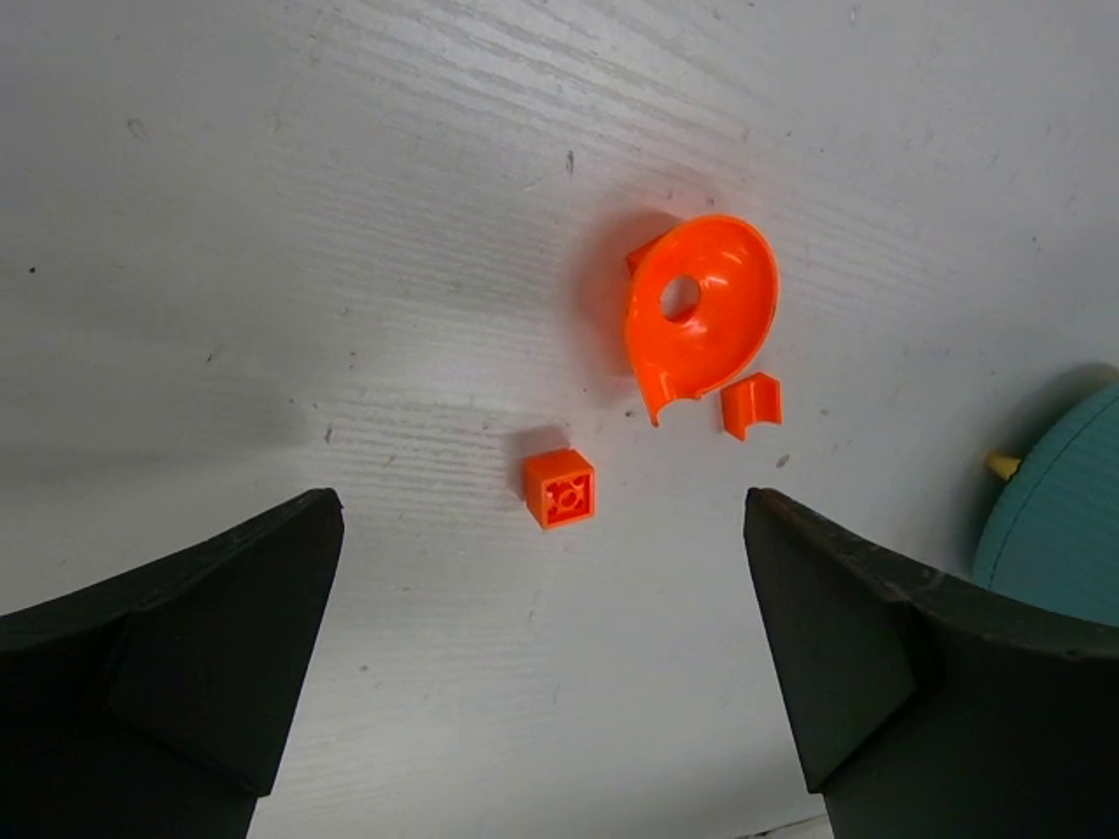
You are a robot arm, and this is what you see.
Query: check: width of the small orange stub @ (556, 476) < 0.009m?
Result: No
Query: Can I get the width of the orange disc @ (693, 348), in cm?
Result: 4.5cm
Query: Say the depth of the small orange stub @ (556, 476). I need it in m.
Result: 0.184m
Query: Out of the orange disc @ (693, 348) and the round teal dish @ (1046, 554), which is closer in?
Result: The orange disc
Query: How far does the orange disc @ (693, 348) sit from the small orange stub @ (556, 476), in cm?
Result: 5.0cm
